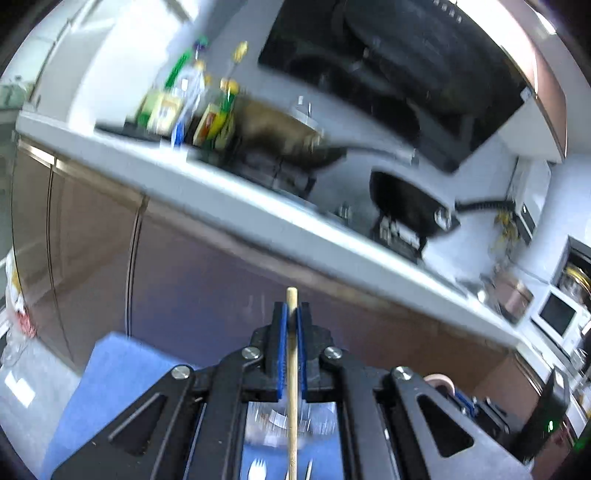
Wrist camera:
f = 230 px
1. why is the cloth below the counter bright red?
it isn't red, the cloth below the counter is blue.
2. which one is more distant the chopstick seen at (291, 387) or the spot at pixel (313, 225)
the spot at pixel (313, 225)
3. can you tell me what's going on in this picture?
a black gripper is holding a thin pale wooden stick in a kitchen, with a blue cloth below it and pans, bottles and a stove on a curved white counter behind.
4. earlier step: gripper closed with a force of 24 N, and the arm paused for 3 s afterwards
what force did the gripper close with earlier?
it closed with a force of 24 N.
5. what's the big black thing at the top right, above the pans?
it looks like a black range hood mounted over the stove.
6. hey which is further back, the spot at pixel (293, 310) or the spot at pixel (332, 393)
the spot at pixel (293, 310)
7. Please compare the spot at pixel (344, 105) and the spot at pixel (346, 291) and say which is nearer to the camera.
the spot at pixel (346, 291)
